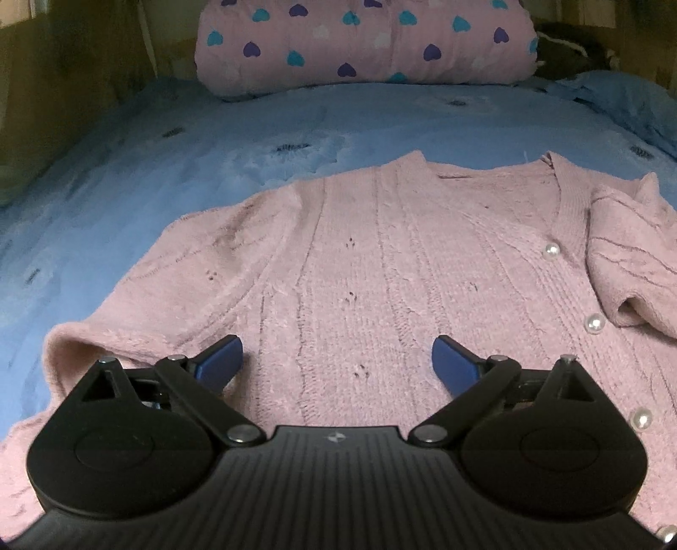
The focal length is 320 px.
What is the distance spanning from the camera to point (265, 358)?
0.156m

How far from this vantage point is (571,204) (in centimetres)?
21.5

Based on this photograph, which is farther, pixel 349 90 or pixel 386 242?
pixel 349 90

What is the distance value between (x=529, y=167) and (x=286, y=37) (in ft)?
2.050

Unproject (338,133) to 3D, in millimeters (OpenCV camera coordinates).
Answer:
(-2, -171, 391)

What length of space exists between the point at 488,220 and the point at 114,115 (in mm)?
1167

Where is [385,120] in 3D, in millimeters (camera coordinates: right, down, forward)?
(65, -203, 412)

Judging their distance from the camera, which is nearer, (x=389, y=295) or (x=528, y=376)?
(x=528, y=376)

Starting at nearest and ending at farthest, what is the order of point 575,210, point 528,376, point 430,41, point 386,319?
point 528,376 < point 386,319 < point 575,210 < point 430,41

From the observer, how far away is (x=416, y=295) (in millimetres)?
178

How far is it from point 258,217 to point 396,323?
14.8cm

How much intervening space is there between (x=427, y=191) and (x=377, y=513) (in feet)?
0.815

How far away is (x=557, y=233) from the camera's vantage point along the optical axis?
193mm

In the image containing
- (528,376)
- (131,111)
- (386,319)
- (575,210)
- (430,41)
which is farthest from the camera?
(131,111)

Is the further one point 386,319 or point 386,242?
point 386,242

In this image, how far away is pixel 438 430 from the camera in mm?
60

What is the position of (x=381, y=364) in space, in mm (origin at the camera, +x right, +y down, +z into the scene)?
(20, 51, 149)

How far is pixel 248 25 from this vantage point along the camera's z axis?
57.6 cm

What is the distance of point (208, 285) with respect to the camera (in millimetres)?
193

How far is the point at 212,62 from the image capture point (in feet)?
2.041

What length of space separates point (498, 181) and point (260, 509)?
0.297 meters

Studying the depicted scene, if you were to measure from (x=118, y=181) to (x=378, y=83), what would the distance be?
568 millimetres

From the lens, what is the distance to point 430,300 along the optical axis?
0.569ft
